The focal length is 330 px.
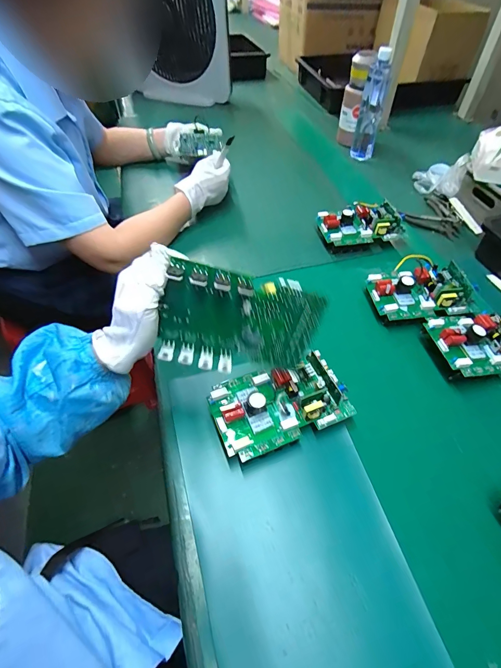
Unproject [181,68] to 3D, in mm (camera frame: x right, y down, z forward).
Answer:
(-224, -873, 1186)

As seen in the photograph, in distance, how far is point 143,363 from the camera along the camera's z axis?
1120 mm

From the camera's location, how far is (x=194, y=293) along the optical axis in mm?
348

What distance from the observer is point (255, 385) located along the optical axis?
44.8 cm

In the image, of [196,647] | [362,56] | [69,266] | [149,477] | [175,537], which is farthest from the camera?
[149,477]

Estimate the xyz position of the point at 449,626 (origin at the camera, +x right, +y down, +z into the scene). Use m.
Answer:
(0.287, 0.424, 0.415)

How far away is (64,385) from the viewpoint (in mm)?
333

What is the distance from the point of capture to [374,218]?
69.2 cm

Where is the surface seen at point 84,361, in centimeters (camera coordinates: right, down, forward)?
(-16.7, 3.0, 34.1)

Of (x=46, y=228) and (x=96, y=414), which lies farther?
(x=46, y=228)

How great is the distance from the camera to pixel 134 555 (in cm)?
41.6

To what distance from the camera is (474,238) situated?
72.6cm

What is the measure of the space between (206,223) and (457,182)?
62.2 cm

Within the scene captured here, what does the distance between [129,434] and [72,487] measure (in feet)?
0.802

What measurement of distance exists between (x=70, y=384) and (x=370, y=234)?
0.609m

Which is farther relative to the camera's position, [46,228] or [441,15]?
[441,15]

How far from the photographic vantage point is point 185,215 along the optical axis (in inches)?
28.14

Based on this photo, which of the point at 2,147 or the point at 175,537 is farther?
the point at 2,147

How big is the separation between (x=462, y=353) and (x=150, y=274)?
1.466 ft

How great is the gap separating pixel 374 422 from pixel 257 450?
35.2 centimetres

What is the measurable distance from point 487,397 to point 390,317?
21.8 cm

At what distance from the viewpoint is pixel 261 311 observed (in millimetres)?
359

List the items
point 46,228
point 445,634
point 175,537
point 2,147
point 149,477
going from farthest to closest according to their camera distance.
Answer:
1. point 149,477
2. point 46,228
3. point 2,147
4. point 445,634
5. point 175,537
